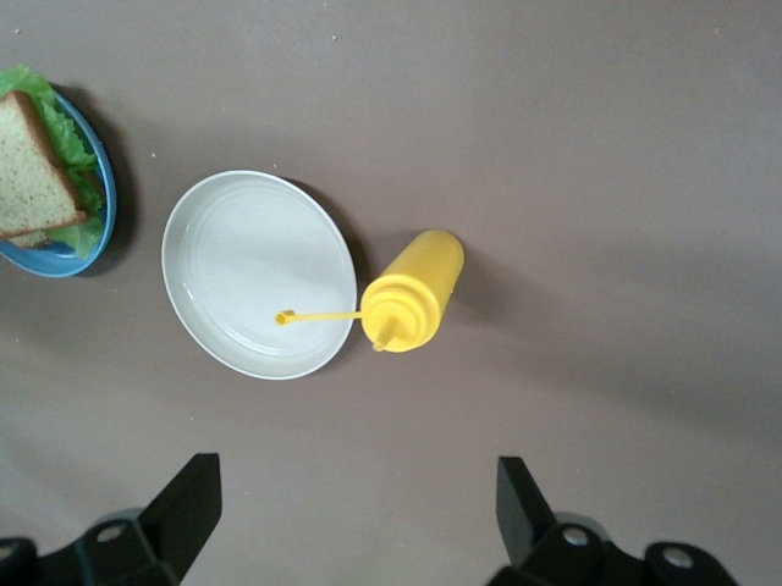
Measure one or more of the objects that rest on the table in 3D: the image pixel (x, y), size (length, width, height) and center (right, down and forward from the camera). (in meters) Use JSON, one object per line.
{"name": "yellow squeeze bottle", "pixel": [405, 305], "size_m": [0.045, 0.041, 0.158], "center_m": [0.023, -0.010, 0.327]}
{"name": "white plate", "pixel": [241, 248], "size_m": [0.192, 0.186, 0.022], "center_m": [-0.124, -0.014, 0.444]}

